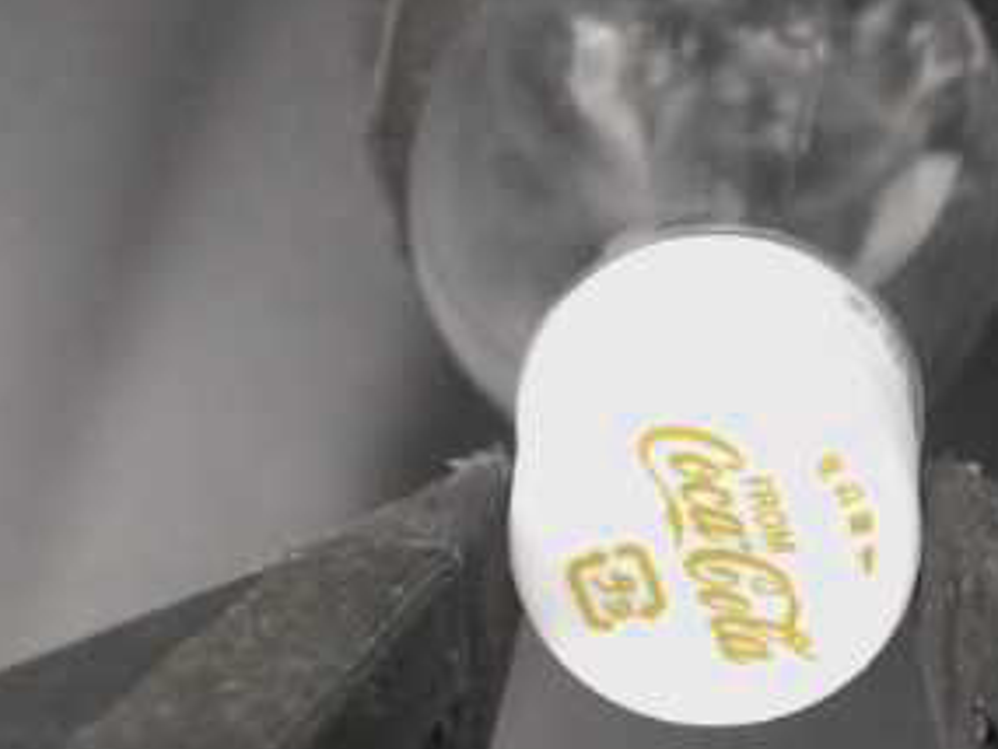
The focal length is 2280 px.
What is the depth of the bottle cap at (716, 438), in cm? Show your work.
Actual size ~ 3.9 cm
Endpoints: (716, 225), (716, 726)
Size in the image = 726 - 225 = 501 px
Distance = focal length * actual size / size in the image = 2280 * 3.9 / 501 = 17.7 cm
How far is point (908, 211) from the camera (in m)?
0.227
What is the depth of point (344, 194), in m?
0.363
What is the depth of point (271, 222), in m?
0.365
